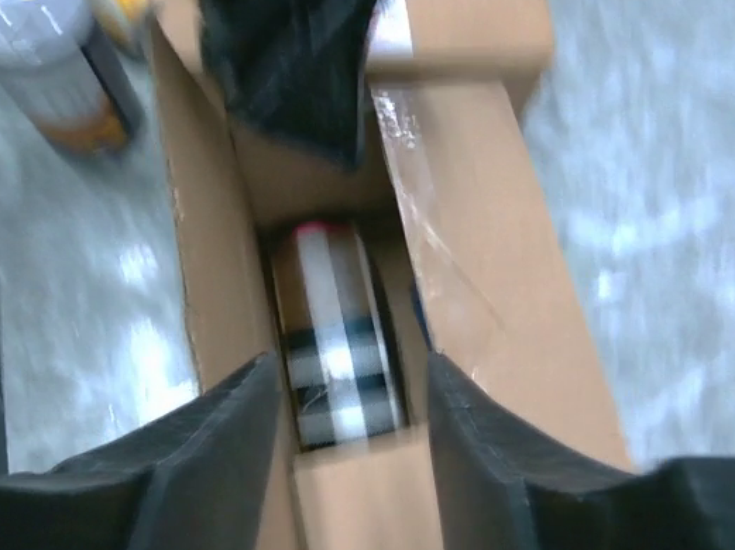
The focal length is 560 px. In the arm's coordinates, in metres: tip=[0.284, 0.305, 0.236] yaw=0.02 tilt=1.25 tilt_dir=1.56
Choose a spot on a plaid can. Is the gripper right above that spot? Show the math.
Plaid can: at (339, 346)
Spot straight below the gripper: (340, 444)
Gap right in the image ≈ -0.002 m
Gap up in the image ≈ 0.056 m
Image right, in the arm's axes = (cos(yaw), sin(yaw)) = (cos(0.02), sin(0.02)) = (1.000, 0.020)
Image up, in the arm's axes = (-sin(yaw), cos(yaw)) = (-0.020, 1.000)
Move = gap right × image right + gap up × image up = -0.002 × (1.000, 0.020) + 0.056 × (-0.020, 1.000) = (-0.003, 0.056) m
Goal = tip + move = (0.284, 0.305) + (-0.003, 0.056) = (0.281, 0.361) m
Distance to move = √((-0.003)² + 0.056²) = 0.056 m
Lined up (within 0.02 m)? 0.056 ≥ 0.02, so no
